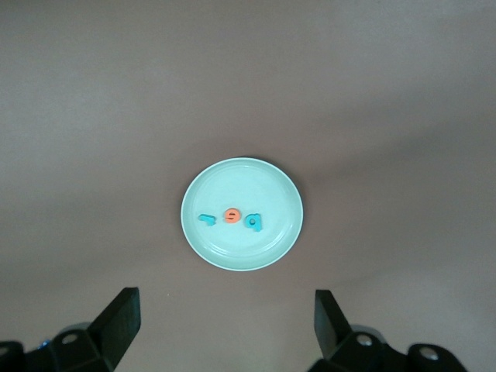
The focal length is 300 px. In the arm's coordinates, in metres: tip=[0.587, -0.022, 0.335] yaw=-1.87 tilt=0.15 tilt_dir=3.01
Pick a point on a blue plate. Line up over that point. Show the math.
Blue plate: pixel (242, 209)
Going straight down, the gripper lands at: (235, 170)
Gap right in the image ≈ 0.010 m
Gap up in the image ≈ -0.069 m
Image right, in the arm's axes = (cos(yaw), sin(yaw)) = (cos(-1.87), sin(-1.87)) = (-0.295, -0.956)
Image up, in the arm's axes = (-sin(yaw), cos(yaw)) = (0.956, -0.295)
Move = gap right * image right + gap up * image up = 0.010 * (-0.295, -0.956) + (-0.069) * (0.956, -0.295) = (-0.069, 0.011) m
New position = tip + move = (0.587, -0.022) + (-0.069, 0.011) = (0.518, -0.011) m
Length of the move = sqrt((-0.069)^2 + 0.011^2) = 0.070 m
Lined up already (within 0.02 m)? 0.070 >= 0.02, so no
